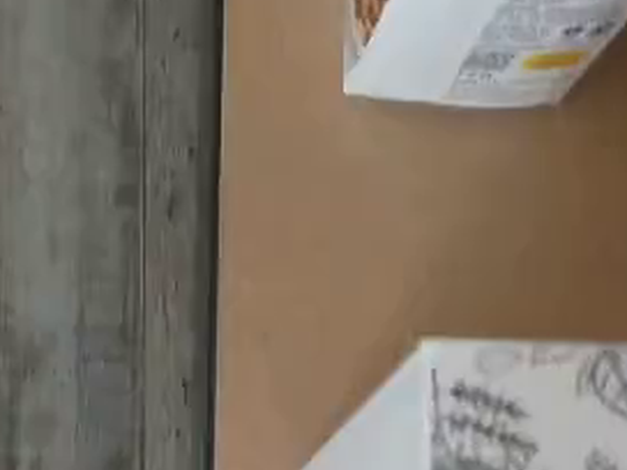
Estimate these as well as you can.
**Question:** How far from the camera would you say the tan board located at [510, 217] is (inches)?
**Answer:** 14.4 in

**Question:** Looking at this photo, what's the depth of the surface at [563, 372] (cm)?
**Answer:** 16.6 cm

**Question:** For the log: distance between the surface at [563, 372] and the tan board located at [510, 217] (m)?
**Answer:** 0.202 m

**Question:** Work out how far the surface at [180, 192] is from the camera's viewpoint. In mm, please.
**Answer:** 434 mm

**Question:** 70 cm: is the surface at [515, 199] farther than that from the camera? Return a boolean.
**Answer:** False

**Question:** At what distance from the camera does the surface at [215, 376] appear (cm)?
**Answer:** 35.4 cm

